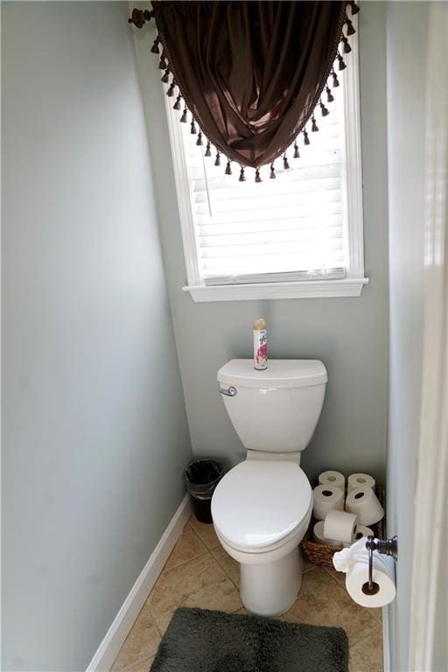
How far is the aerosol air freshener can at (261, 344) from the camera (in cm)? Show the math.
Edge pixels: (259, 318), (260, 370)
True span ≈ 21.1 cm
Span in pixels = √((260 − 259)² + (370 − 318)²) = 52 px
Focal length ≈ 440 px
Depth = focal length × true span ÷ span in pixels = 440 × 21.1 ÷ 52 = 178.5 cm
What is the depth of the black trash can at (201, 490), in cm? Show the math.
Edge pixels: (215, 459), (200, 522)
True span ≈ 30.8 cm
Span in pixels = √((215 − 200)² + (522 − 459)²) = 65 px
Depth = focal length × true span ÷ span in pixels = 440 × 30.8 ÷ 65 = 208.5 cm
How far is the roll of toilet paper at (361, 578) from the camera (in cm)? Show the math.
Edge pixels: (374, 554), (374, 608)
True span ≈ 12.0 cm
Span in pixels = 608 − 554 = 54 px
Depth = focal length × true span ÷ span in pixels = 440 × 12.0 ÷ 54 = 97.8 cm
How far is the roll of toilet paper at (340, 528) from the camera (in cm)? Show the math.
Edge pixels: (342, 511), (342, 546)
True span ≈ 13.3 cm
Span in pixels = 546 − 511 = 35 px
Depth = focal length × true span ÷ span in pixels = 440 × 13.3 ÷ 35 = 167.2 cm
